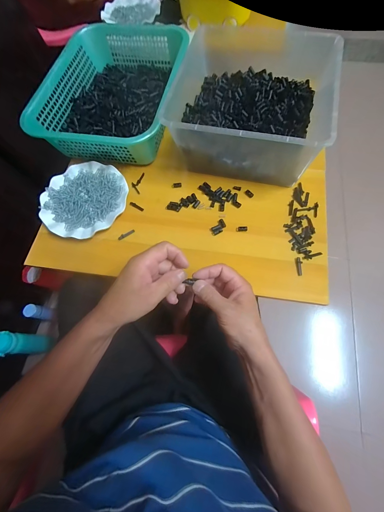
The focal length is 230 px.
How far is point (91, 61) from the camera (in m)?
0.528
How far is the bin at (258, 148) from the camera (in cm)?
50.3
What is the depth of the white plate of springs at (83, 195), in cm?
51.2
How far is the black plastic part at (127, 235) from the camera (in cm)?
48.9
